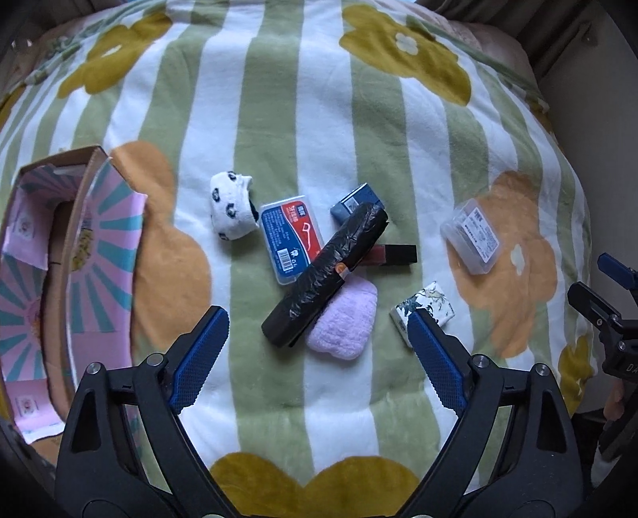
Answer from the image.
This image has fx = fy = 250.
camera depth of the pink towel near x=344, y=323 ... 19.6 cm
depth at the flowered blanket near x=319, y=99 ... 25.9 cm
range the dark lipstick near x=393, y=255 to the spot at x=468, y=212 ... 11.7 cm
camera depth of the blue-red floss box near x=290, y=238 ... 22.0 cm
